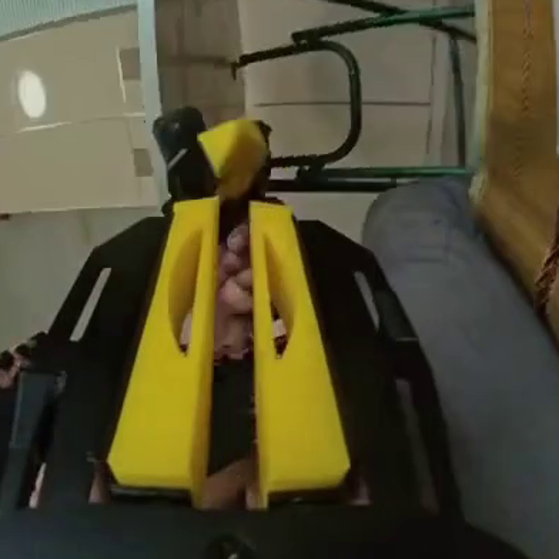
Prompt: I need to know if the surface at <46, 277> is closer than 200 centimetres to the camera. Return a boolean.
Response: False

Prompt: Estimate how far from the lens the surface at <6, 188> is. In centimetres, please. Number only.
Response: 191.3

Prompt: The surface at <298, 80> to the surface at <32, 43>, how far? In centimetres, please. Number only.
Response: 131.6

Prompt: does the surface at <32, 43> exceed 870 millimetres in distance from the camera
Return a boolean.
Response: True

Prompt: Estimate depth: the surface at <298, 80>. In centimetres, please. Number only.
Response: 168.1

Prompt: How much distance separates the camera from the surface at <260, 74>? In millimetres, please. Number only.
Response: 1662

